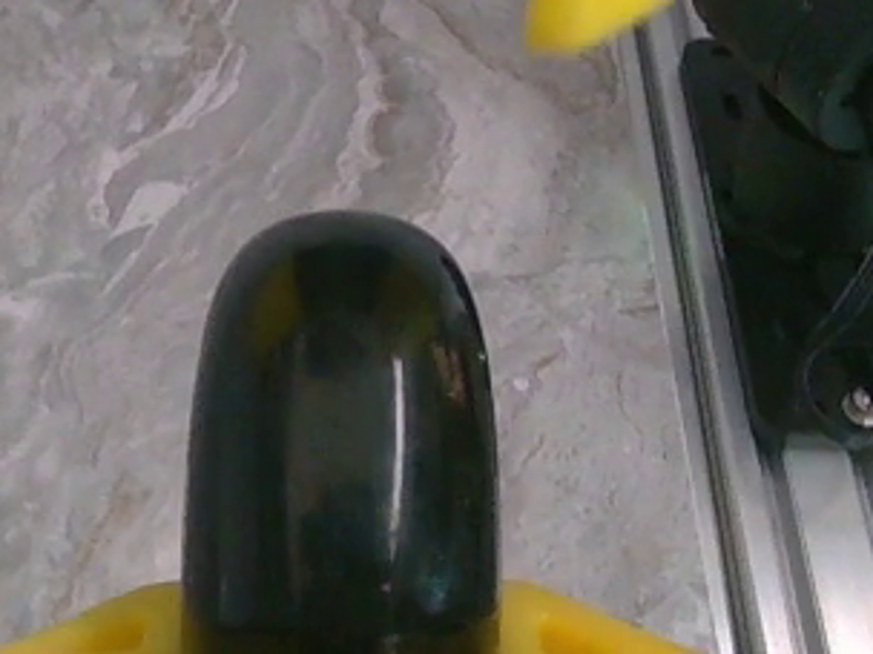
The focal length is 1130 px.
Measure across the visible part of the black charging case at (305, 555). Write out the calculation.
Actual size ≈ 1.9 cm
Endpoints: (185, 555), (498, 555)
Size in pixels = 498 - 185 = 313 px
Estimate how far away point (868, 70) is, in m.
0.323
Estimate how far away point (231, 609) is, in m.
0.063
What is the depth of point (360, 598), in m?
0.061
